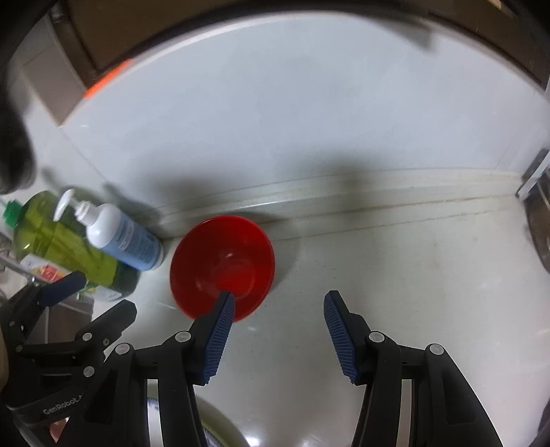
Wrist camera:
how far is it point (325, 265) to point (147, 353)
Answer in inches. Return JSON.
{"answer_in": 8.8}
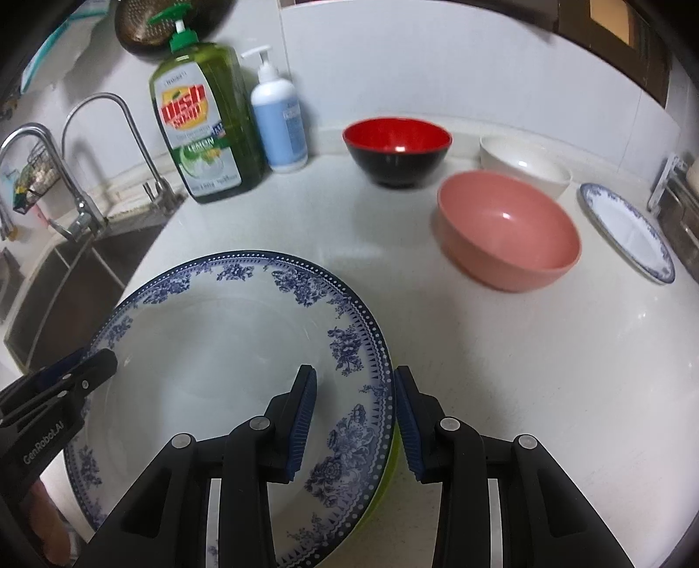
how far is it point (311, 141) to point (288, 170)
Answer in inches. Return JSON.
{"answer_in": 2.5}
